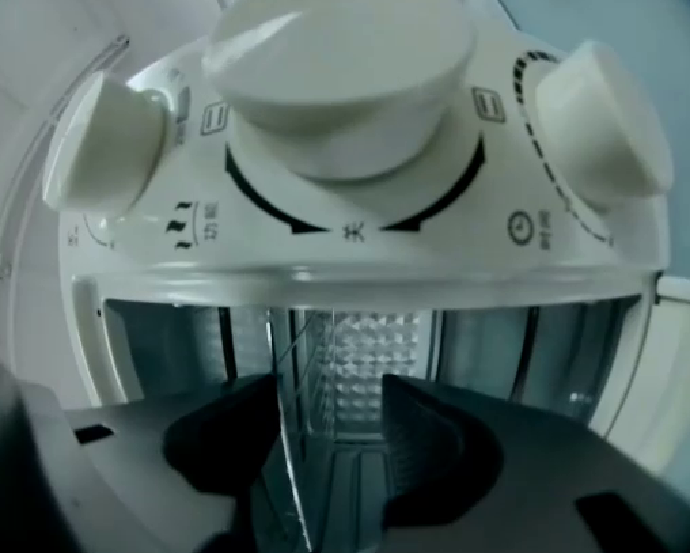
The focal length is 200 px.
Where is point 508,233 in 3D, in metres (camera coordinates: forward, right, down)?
(0.031, 0.030, -0.008)

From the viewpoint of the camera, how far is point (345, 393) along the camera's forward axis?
31.1cm

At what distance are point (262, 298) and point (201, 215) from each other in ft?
0.067

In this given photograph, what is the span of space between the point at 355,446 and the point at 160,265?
40.5cm

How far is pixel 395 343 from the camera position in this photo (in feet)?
0.979

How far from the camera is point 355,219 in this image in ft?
0.108

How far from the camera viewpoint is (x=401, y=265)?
0.110 ft

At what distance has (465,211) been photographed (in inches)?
1.25

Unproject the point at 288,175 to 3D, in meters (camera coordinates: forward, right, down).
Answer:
(0.032, -0.009, -0.017)

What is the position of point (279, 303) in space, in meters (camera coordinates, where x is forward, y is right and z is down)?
(0.039, -0.013, 0.005)

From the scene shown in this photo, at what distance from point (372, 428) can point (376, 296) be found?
38.4cm

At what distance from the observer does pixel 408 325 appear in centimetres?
29.4

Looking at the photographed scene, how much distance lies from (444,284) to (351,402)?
347 mm

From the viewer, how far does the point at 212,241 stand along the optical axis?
0.111ft

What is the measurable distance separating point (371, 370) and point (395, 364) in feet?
0.128

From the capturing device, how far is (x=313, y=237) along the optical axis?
1.32 inches

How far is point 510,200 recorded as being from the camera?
31 millimetres
